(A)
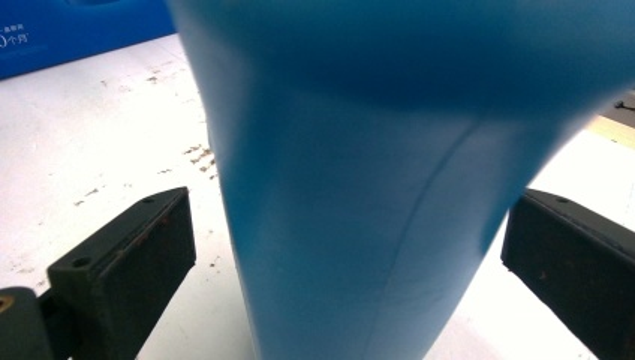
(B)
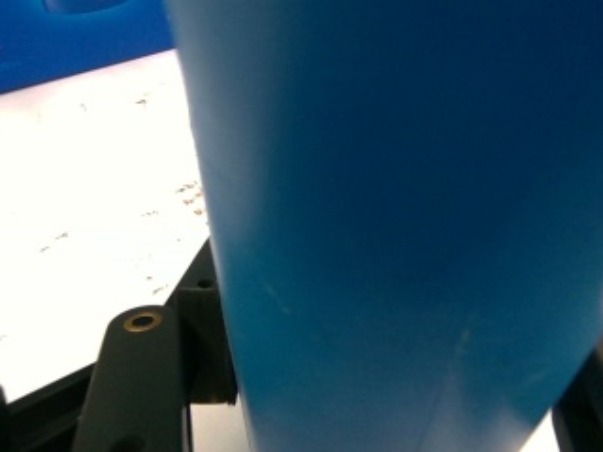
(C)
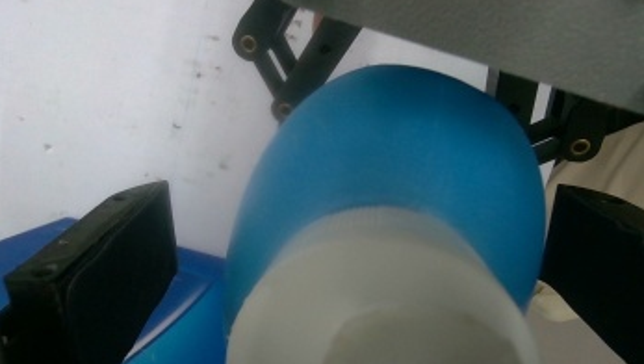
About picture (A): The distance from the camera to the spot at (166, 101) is twenty-eight centimetres.
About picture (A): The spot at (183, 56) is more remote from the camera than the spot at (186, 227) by twenty-six centimetres.
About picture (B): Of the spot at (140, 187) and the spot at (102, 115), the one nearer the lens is the spot at (140, 187).
